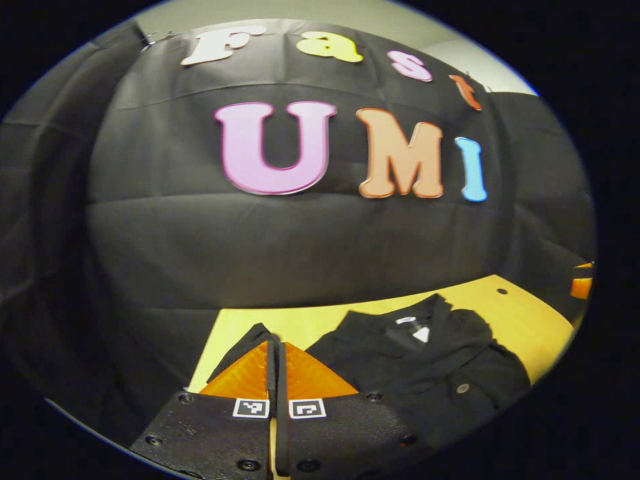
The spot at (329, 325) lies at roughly four hundred seventy-three millimetres from the camera.
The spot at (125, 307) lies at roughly four hundred one millimetres from the camera.
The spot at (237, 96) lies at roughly four hundred eighteen millimetres from the camera.
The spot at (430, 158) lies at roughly five hundred seventy millimetres from the camera.
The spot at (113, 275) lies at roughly three hundred seventy-four millimetres from the camera.
